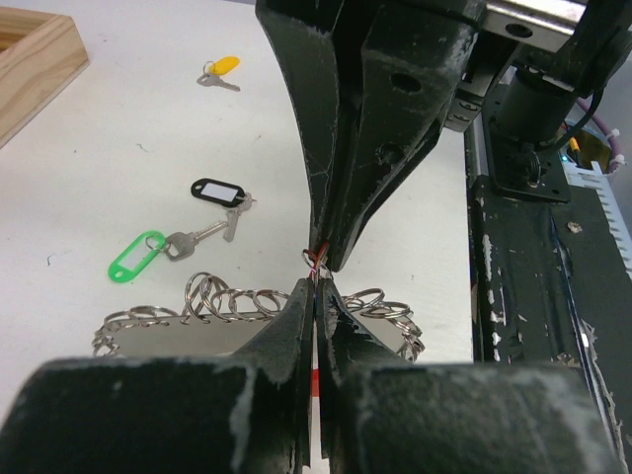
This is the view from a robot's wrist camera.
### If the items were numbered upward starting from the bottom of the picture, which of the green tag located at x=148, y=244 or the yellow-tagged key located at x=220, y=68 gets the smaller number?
the green tag

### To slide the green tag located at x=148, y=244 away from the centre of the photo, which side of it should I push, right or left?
right

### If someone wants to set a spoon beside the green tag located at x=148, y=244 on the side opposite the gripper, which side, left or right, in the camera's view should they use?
left

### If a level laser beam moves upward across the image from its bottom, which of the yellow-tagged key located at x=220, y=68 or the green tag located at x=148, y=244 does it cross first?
the green tag

